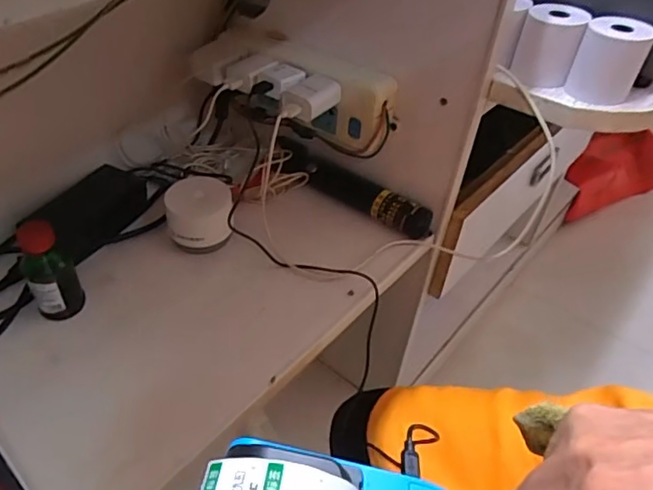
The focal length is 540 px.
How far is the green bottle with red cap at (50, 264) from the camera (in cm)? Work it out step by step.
Opposite edges: (26, 221), (70, 317)
True size ~ 9.8 cm
Size in the image = sqrt((70 - 26)**2 + (317 - 221)**2) = 106 px
Depth = focal length * true size / size in the image = 540 * 9.8 / 106 = 49.9 cm
